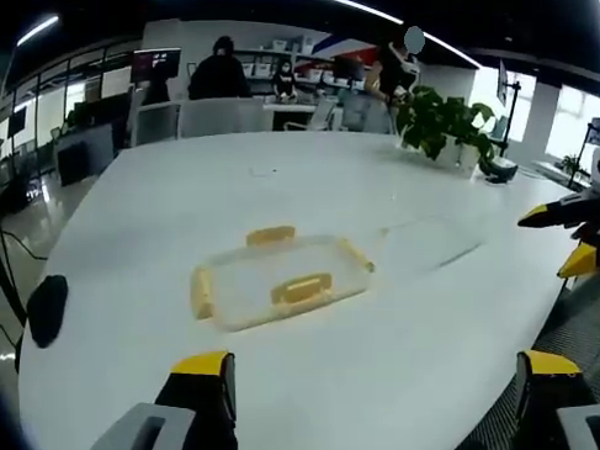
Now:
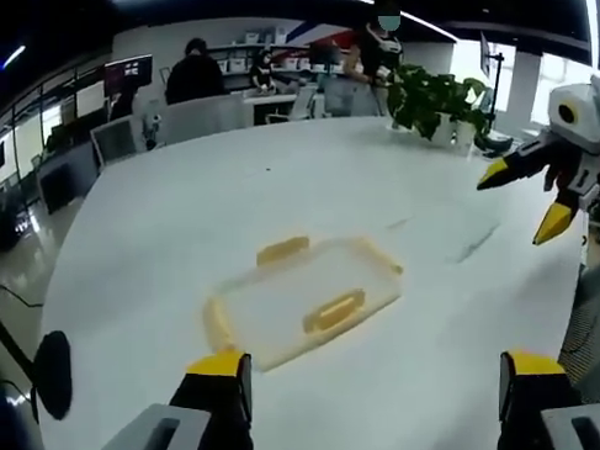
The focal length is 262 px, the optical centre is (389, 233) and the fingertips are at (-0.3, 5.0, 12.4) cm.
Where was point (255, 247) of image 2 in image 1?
[246, 230]
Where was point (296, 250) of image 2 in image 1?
[282, 238]
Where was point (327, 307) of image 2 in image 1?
[294, 283]
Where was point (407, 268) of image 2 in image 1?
[379, 267]
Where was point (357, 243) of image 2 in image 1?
[338, 240]
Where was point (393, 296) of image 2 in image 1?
[361, 288]
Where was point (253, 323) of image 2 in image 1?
[231, 290]
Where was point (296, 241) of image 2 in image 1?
[283, 229]
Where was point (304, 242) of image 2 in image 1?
[291, 231]
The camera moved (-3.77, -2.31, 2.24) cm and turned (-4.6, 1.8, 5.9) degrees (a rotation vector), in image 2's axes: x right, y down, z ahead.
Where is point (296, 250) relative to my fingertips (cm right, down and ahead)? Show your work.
Match in image 1: (282, 238)
Lens distortion: too large to triangulate
Depth by eye ~ 26.7 cm
Right of the camera ~ -9.9 cm
Down from the camera ~ 1.9 cm
From the fingertips = (right, down, depth) - fingertips = (-9.9, 1.9, 26.7) - (-0.3, 5.0, 12.4) = (-9.6, -3.1, 14.3) cm
Between the fingers? no
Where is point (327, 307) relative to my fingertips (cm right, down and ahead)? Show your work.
Match in image 1: (294, 283)
Lens distortion: too large to triangulate
Depth by eye ~ 19.6 cm
Right of the camera ~ -4.9 cm
Down from the camera ~ 5.9 cm
From the fingertips = (right, down, depth) - fingertips = (-4.9, 5.9, 19.6) - (-0.3, 5.0, 12.4) = (-4.6, 0.9, 7.2) cm
Between the fingers? no
